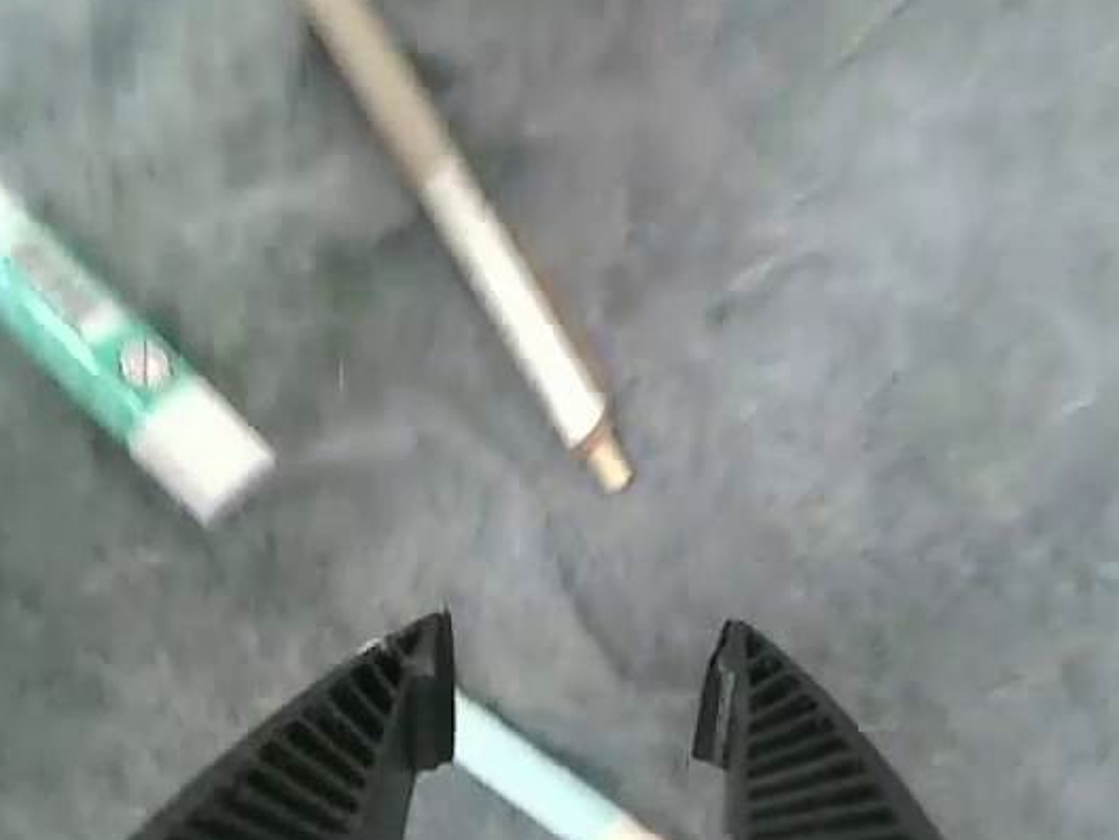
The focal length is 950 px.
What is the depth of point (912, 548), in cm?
21.4
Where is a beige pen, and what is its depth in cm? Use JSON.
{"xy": [456, 219], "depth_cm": 20.5}
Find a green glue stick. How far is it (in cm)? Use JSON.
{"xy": [87, 334], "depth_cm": 18.7}
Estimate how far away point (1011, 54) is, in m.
0.220
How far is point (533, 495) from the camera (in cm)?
20.8
